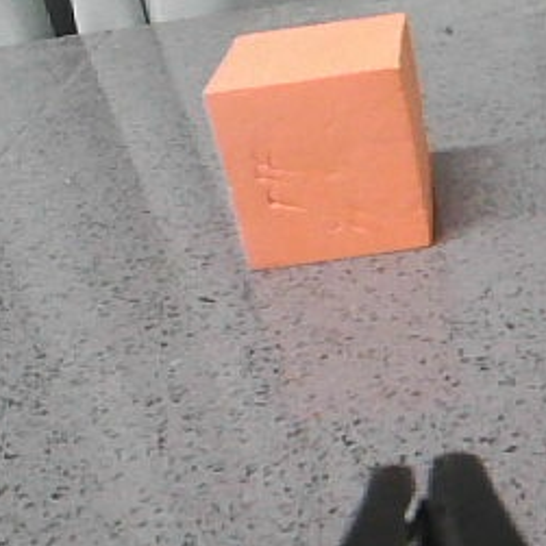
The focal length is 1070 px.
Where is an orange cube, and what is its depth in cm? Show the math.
Position in the image: (327, 140)
Opposite edges: (303, 27), (337, 260)
Apparent size = √((337 - 303)² + (260 - 27)²) = 235 px
Real size ≈ 7.8 cm
Distance from the camera = focal length × real size / apparent size = 1070 × 7.8 / 235 = 35.5 cm
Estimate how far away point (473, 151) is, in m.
0.404
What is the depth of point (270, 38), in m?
0.357
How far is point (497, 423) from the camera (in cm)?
25.6
